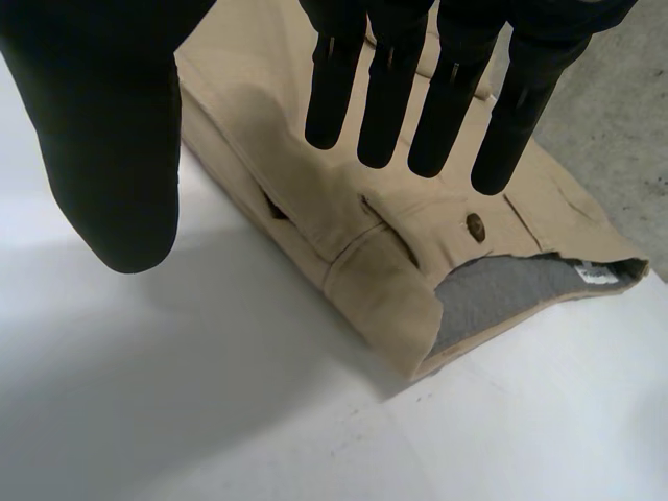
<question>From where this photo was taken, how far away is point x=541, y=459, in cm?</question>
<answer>Roughly 18 cm from the viewpoint.</answer>
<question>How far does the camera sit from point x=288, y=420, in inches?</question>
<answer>About 5 in from the camera.</answer>
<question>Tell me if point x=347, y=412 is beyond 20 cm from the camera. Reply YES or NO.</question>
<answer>NO</answer>
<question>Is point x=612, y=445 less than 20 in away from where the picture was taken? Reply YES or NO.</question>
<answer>YES</answer>
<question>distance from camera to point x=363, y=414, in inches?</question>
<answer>That's 6 in.</answer>
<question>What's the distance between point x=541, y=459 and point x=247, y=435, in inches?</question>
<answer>Best guess: 5 in.</answer>
